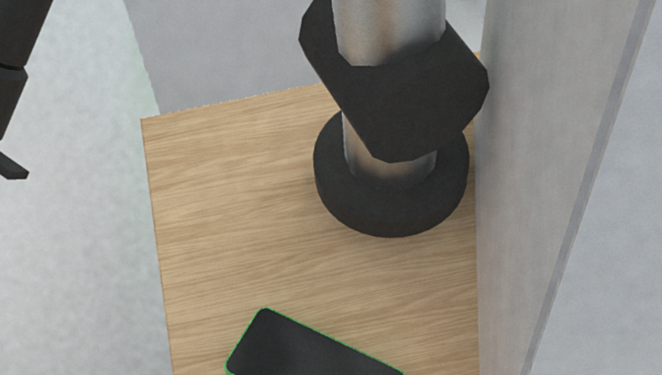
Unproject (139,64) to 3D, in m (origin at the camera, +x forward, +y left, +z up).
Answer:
(2.030, 0.422, 0.271)

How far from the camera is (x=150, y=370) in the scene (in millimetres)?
1630

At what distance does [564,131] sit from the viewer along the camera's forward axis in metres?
0.38

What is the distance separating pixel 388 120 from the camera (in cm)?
68.2

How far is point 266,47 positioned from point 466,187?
35.27 inches

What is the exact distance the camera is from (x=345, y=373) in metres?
0.75

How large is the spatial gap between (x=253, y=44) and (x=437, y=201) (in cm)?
94.2

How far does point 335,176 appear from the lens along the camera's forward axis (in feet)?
2.70

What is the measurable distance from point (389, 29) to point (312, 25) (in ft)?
0.33

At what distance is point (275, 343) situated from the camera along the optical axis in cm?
76.5

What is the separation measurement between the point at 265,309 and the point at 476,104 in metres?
0.25

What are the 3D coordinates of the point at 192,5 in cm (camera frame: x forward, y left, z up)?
(161.8, 24.3, 31.9)

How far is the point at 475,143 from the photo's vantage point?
2.821 ft

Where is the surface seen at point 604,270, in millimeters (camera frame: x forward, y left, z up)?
(391, -116, -35)

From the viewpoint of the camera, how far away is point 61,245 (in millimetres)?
1782

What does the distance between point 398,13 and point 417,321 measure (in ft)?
0.92

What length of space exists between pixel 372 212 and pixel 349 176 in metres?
0.04

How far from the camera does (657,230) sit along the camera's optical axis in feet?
1.19
